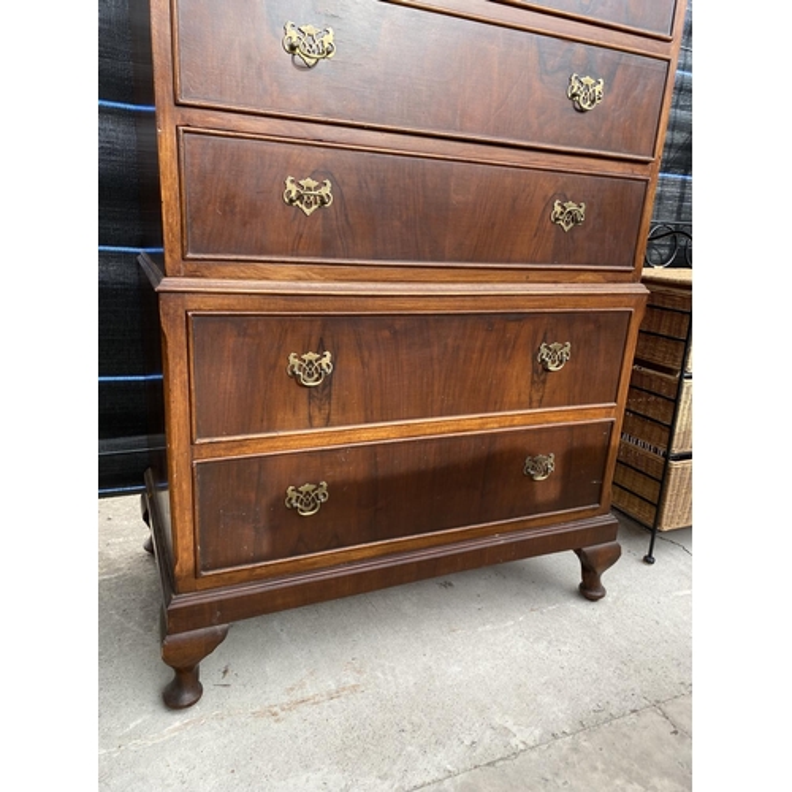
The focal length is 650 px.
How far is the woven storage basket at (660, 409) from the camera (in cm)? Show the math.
Opposite edges: (673, 375), (673, 453)
Actual span ~ 21.8 cm
Apparent span = 453 - 375 = 78 px
Depth = focal length * actual span / apparent span = 650 * 21.8 / 78 = 181.7 cm
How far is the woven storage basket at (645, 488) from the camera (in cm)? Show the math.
Opposite edges: (623, 440), (690, 526)
Actual span ~ 31.5 cm
Apparent span = sqrt((690 - 623)**2 + (526 - 440)**2) = 109 px
Depth = focal length * actual span / apparent span = 650 * 31.5 / 109 = 187.8 cm
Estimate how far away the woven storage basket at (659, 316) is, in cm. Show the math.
Opposite edges: (686, 268), (687, 373)
Actual span ~ 28.6 cm
Apparent span = sqrt((687 - 686)**2 + (373 - 268)**2) = 105 px
Depth = focal length * actual span / apparent span = 650 * 28.6 / 105 = 177.0 cm
